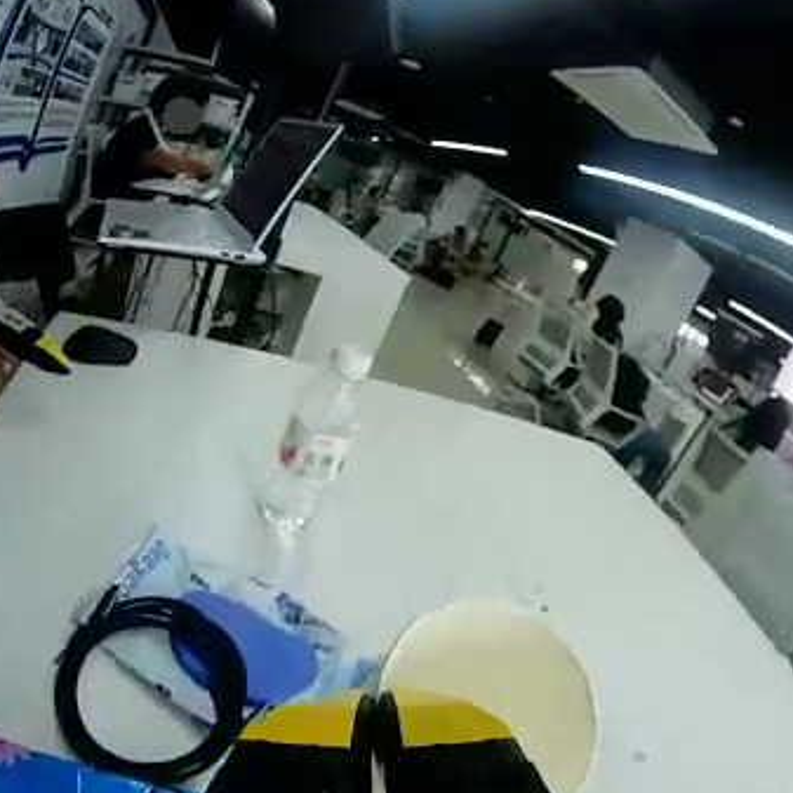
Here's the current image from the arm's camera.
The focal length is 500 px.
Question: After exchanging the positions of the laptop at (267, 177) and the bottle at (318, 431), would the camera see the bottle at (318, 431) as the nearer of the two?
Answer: no

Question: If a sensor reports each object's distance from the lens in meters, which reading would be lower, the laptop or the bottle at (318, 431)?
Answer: the bottle

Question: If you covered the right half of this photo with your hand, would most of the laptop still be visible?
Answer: yes

